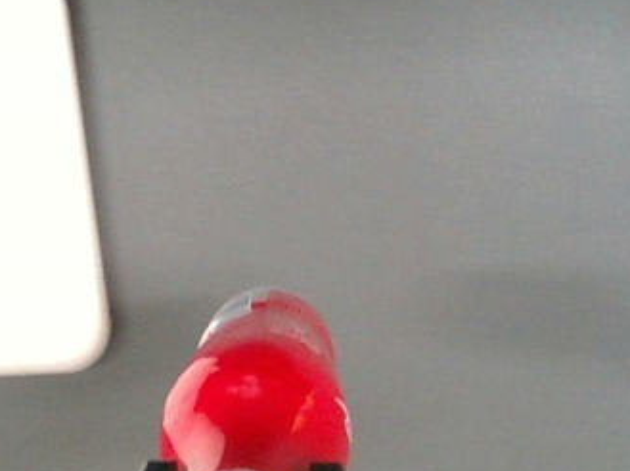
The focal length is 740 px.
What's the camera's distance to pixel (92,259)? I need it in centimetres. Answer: 47.6 centimetres
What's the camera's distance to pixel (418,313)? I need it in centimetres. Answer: 48.3 centimetres
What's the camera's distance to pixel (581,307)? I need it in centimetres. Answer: 48.1 centimetres
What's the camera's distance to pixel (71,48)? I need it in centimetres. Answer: 45.4 centimetres
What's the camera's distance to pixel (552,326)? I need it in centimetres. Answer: 48.4 centimetres
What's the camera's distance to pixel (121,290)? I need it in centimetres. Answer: 48.2 centimetres
